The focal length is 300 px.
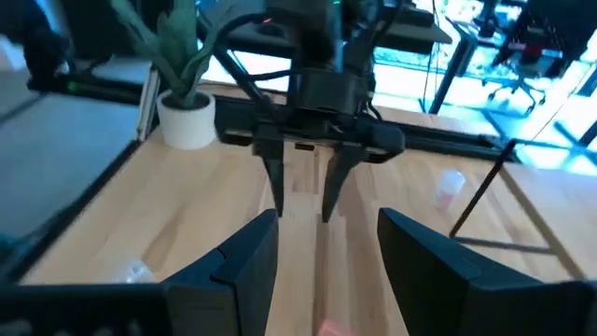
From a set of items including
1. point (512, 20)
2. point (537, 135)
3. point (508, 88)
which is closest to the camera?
point (512, 20)

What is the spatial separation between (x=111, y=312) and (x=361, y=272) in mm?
382

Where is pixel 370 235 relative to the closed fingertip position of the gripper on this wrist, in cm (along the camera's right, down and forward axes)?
(8.4, 7.8, 32.8)

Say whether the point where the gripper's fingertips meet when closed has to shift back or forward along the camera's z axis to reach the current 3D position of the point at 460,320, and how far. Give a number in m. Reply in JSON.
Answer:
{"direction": "back", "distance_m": 0.048}

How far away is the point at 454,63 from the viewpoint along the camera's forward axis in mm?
2341

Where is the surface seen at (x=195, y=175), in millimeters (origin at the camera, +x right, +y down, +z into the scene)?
(-175, 11, 481)

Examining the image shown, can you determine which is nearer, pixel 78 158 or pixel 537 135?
pixel 78 158

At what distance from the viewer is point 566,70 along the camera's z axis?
9.402 feet

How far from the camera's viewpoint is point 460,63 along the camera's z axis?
2.321m

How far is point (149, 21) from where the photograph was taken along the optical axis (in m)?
0.496

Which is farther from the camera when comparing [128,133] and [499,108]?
[499,108]

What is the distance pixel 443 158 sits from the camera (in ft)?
2.041

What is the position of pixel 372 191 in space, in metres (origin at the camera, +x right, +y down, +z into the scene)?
(0.113, 0.039, 0.512)

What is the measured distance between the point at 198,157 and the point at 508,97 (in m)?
3.649

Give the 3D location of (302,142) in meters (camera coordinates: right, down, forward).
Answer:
(-0.002, -0.025, 0.290)

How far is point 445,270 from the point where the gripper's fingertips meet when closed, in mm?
48

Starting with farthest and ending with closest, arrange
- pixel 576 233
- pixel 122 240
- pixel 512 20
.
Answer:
pixel 512 20 → pixel 122 240 → pixel 576 233

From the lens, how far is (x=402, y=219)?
9.4 cm

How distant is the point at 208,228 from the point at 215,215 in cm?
2.5

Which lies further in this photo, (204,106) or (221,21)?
(204,106)

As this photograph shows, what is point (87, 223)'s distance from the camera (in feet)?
1.260

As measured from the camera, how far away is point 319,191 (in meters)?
0.494

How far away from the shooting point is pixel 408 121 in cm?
71.2

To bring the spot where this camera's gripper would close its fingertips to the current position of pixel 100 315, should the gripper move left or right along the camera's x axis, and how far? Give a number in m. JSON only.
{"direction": "left", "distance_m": 0.035}

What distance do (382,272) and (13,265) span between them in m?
0.421

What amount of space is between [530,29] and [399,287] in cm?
234.6

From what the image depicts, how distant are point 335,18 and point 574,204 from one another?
31.4cm
